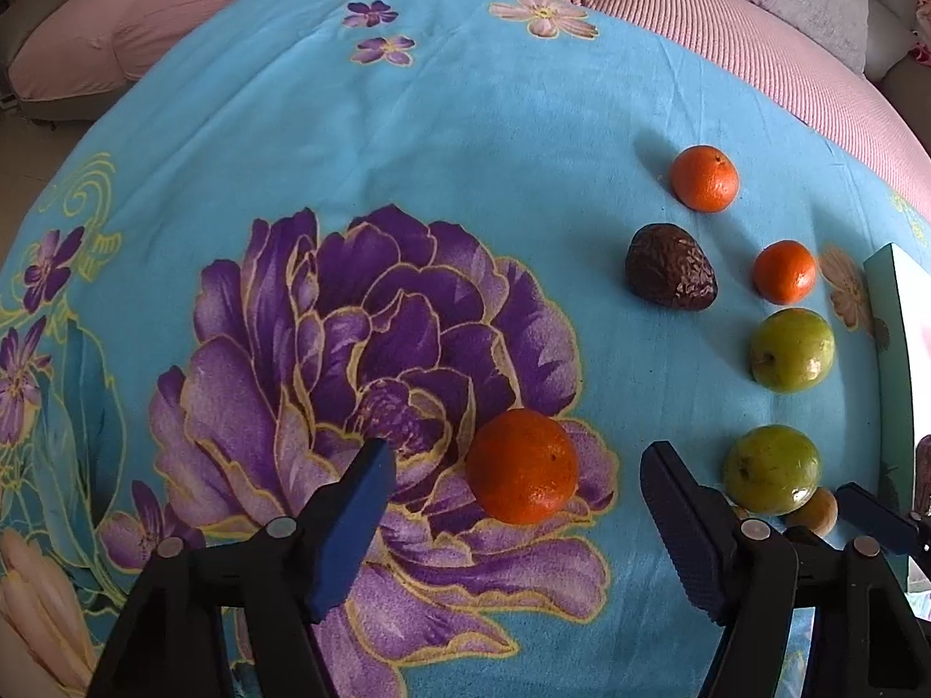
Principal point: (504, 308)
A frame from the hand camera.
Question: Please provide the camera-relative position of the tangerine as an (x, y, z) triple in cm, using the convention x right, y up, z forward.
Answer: (0.2, -3.7, 11.3)

